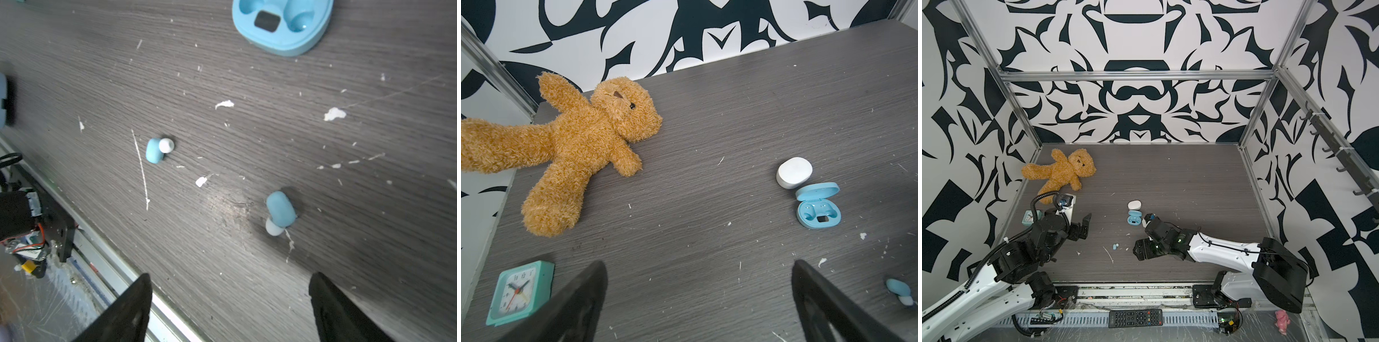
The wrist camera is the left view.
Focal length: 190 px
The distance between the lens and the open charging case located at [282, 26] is 10.6cm.
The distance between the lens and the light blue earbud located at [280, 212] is 11.8cm.
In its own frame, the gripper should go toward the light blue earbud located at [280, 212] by 3.1cm right and 1.4cm up.
